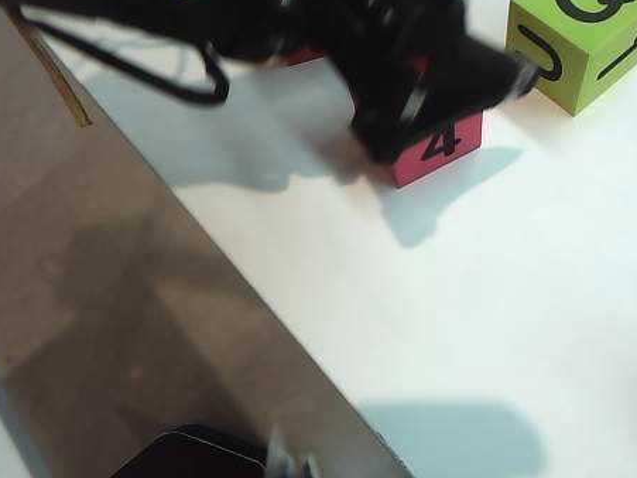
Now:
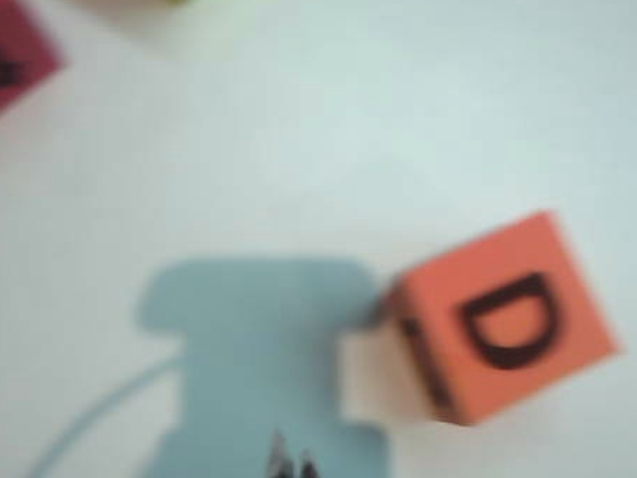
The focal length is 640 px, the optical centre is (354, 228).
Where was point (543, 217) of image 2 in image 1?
out of view
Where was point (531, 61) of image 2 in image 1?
out of view
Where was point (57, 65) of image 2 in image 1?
[475, 147]
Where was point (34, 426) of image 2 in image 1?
[420, 399]
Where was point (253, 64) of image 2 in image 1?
[624, 167]
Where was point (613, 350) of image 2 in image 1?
out of view
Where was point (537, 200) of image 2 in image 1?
out of view
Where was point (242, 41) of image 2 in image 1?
[617, 148]
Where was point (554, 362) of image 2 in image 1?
out of view
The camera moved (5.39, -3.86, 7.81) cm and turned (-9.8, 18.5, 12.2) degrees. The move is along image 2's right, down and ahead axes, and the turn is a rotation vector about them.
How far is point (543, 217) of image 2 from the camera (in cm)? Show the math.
In image 1: out of view, so can't triangulate
Depth by eye ≈ 20.3 cm
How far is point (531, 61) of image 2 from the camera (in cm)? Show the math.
In image 1: out of view, so can't triangulate
Depth by eye ≈ 27.2 cm
